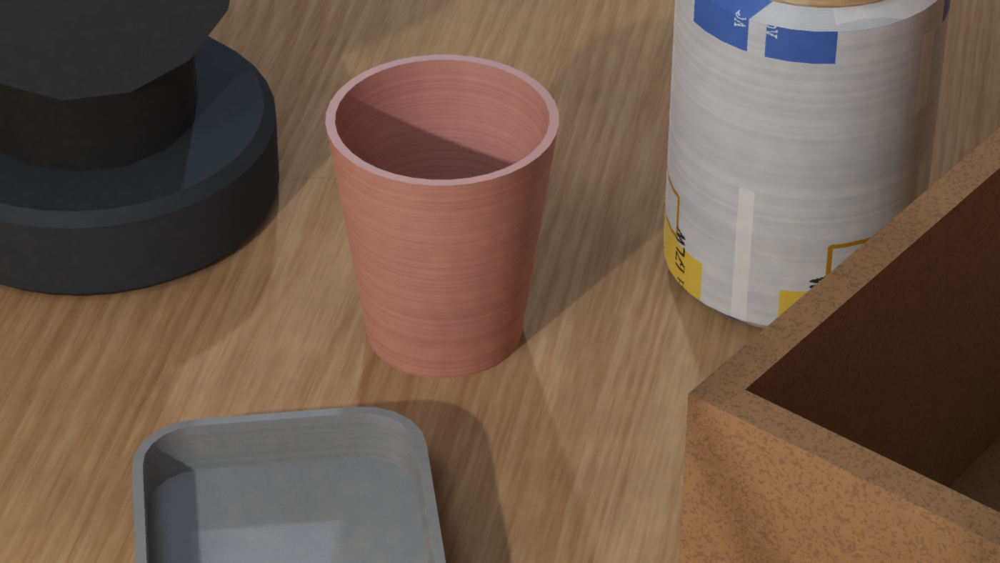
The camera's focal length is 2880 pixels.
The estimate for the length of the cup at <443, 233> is 10 cm.
